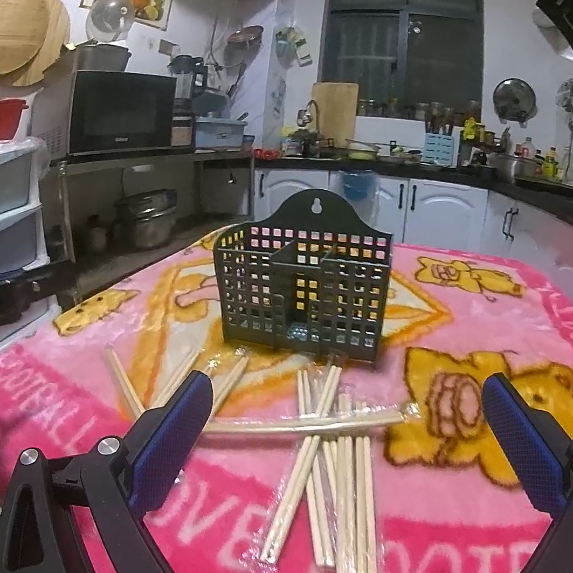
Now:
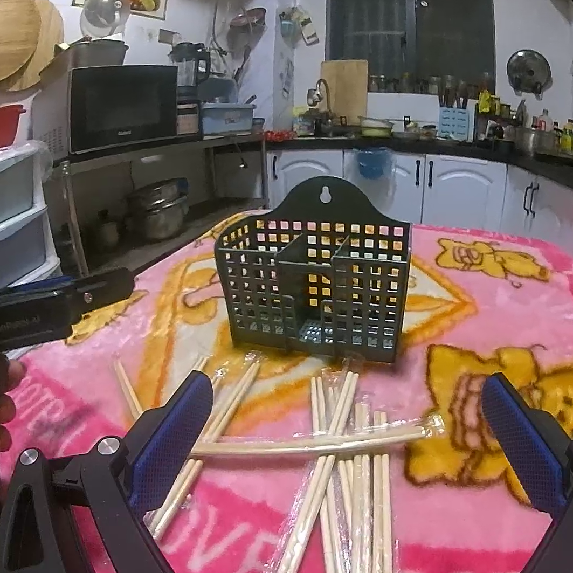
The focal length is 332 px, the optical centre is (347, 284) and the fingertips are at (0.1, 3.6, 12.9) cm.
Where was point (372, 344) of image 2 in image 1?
[355, 342]
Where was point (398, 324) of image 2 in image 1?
[379, 326]
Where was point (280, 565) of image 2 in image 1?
[268, 534]
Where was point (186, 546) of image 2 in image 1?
[177, 519]
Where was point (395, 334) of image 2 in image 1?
[376, 334]
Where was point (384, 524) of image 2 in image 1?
[366, 497]
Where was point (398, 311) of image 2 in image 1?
[379, 314]
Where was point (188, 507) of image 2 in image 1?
[180, 482]
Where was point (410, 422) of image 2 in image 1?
[390, 408]
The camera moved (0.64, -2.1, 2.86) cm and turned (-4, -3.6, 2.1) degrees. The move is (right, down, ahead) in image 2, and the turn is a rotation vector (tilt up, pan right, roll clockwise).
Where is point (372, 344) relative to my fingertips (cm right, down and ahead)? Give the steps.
In image 1: (355, 342)
Lens distortion: small
Corrected for the turn = (355, 342) rotated by (4, 3.6, -2.1) degrees = (377, 318)
Parallax in y = 318 - 344 = -26 px
Pixels from centre = 318 - 284 = 34 px
Depth = (focal length * move down - pixels from centre * move ahead) / parallax = (332 * (-2.1) - 34 * 2.86) / (-26) = (-697.2 - 97.24) / (-26) = -794.44 / (-26) = 30.6 cm
Right of the camera = (x - centre x) * depth / focal length = (372 - 347) * 30.6 / 332 = 2.3 cm
Down from the camera = (y - centre y) * depth / focal length = (344 - 284) * 30.6 / 332 = 5.5 cm
From the fingertips = (right, down, depth) - fingertips = (2.3, 5.5, 30.6) - (0.1, 3.6, 12.9) = (2.2, 1.9, 17.7) cm
Between the fingers? no
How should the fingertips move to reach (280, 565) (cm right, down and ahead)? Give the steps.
In image 1: (268, 534)
Lens distortion: too large to triangulate
Depth: about 13.2 cm
Right of the camera: about -3.8 cm
Down from the camera: about 15.7 cm
From the fingertips = (right, down, depth) - fingertips = (-3.8, 15.7, 13.2) - (0.1, 3.6, 12.9) = (-3.9, 12.1, 0.3) cm
Between the fingers? no
